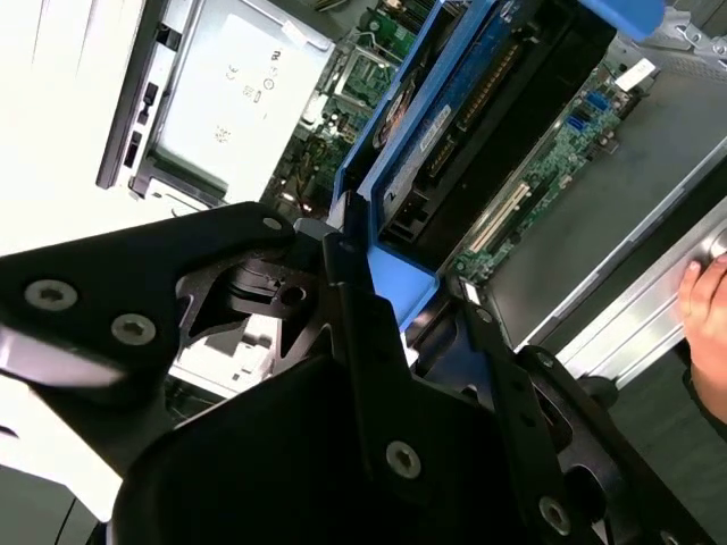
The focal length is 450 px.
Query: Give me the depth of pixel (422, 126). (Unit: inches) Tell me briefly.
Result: In this image, the depth of pixel (422, 126) is roughly 5.5 inches.
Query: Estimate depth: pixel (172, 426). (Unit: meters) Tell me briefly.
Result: From the viewpoint of this photo, pixel (172, 426) is 0.069 meters away.
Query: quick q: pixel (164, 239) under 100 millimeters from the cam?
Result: yep
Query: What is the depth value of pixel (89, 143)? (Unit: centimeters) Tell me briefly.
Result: The depth of pixel (89, 143) is 46.3 centimeters.
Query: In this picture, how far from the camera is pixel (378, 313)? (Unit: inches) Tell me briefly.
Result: Pixel (378, 313) appears at a camera distance of 3.7 inches.
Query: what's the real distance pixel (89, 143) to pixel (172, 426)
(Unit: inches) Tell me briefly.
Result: The distance separating pixel (89, 143) and pixel (172, 426) is roughly 19.5 inches.
